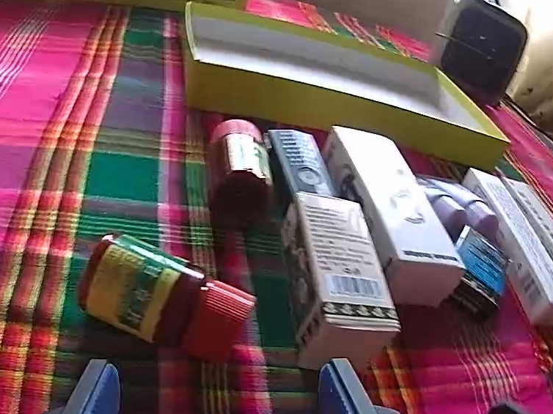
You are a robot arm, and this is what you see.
- Quick one: the brown pill bottle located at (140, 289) wider than 60 millimeters? (yes/no)
= no
- Which way does the brown pill bottle need to move, left or right, to be horizontally centred in the photo?
= right
